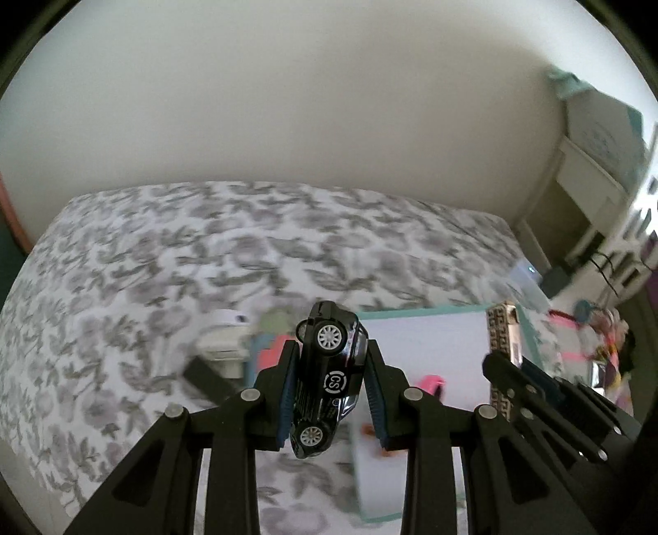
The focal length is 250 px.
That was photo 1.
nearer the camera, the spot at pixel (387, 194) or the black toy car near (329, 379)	the black toy car near (329, 379)
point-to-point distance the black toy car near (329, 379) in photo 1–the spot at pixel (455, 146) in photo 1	51.9 centimetres
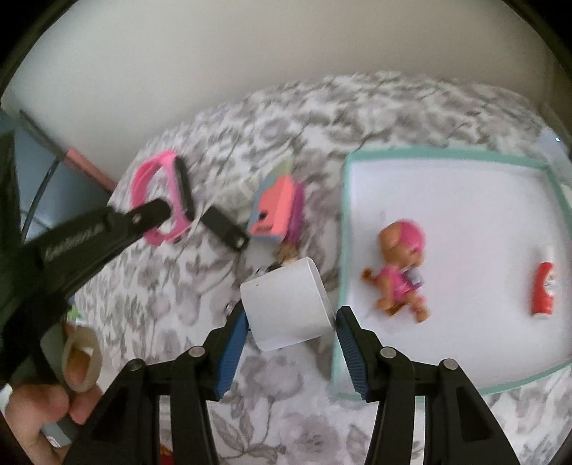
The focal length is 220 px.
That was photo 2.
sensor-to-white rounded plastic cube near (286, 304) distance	10.8 centimetres
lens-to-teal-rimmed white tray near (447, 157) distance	17.5 centimetres
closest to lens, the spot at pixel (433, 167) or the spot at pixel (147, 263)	the spot at pixel (433, 167)
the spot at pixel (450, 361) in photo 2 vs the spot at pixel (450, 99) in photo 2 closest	the spot at pixel (450, 361) in photo 2
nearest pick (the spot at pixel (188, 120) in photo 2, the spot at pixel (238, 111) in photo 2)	the spot at pixel (238, 111) in photo 2
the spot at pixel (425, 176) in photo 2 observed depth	19.5 centimetres
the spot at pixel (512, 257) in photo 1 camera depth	41.7 centimetres
